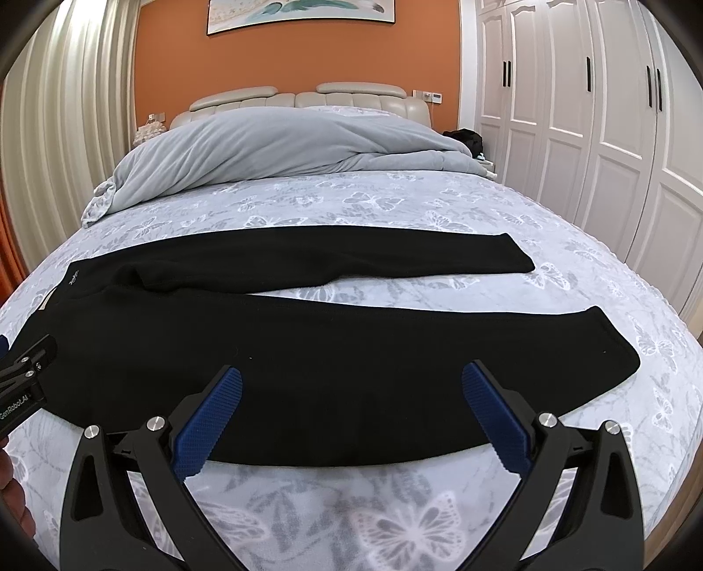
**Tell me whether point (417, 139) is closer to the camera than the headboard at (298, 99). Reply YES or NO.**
YES.

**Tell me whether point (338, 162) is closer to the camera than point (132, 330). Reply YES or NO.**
NO.

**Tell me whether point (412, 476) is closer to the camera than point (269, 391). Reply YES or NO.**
YES.

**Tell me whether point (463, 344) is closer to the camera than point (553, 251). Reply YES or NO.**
YES.

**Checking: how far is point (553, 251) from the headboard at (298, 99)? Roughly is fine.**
About 177 centimeters.

